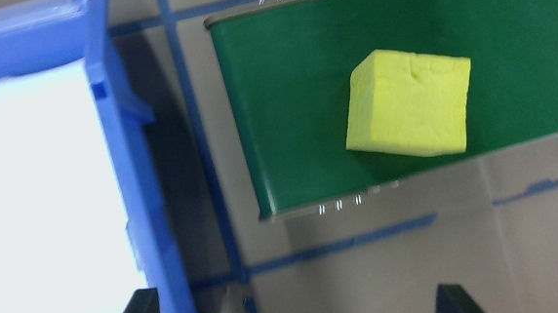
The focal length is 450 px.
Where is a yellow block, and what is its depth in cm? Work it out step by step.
Pixel: (410, 102)
Edges: (350, 99), (465, 107)
Span in the image = sqrt((465 - 350)**2 + (107 - 99)**2) = 115 px
Physical span ~ 7.6 cm
Distance from the camera = focal length * physical span / span in the image = 450 * 7.6 / 115 = 29.7 cm
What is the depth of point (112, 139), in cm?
25.9
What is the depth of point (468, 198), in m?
0.402
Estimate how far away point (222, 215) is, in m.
0.392
